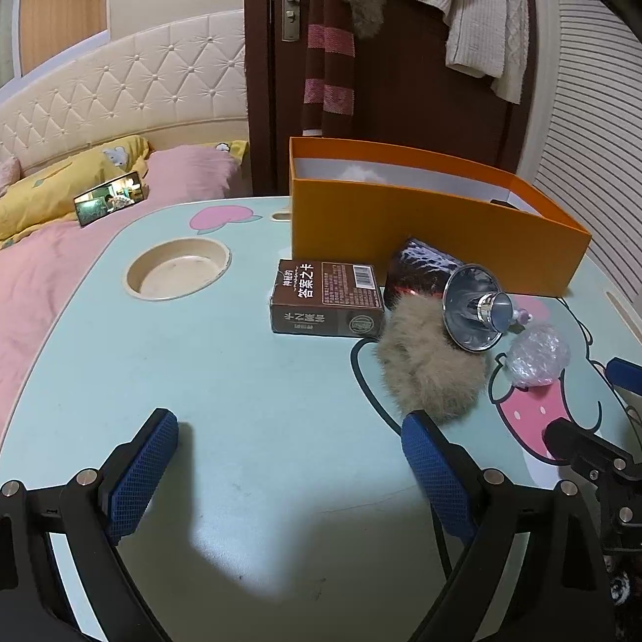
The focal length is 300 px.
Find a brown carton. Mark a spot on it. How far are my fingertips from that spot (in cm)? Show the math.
Where the fingertips would meet: pixel (286, 409), depth ≈ 13.1 cm
Brown carton: pixel (326, 299), depth ≈ 14.4 cm
Ahead = object depth - fingertip depth = 14.4 - 13.1 = 1.3 cm
Right of the fingertips ≈ 1.9 cm
Down from the fingertips ≈ -5.0 cm
Total distance = sqrt(ahead^2 + right^2 + down^2) = sqrt(1.3^2 + 1.9^2 + (-5.0)^2) = 5.5 cm
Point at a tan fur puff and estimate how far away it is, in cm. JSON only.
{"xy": [431, 368], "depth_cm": 10.5}
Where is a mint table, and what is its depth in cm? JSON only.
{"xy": [216, 395], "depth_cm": 13.0}
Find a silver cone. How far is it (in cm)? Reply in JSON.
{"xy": [473, 308], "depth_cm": 10.6}
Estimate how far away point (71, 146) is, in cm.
69.3
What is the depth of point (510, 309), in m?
0.101
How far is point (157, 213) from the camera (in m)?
0.274
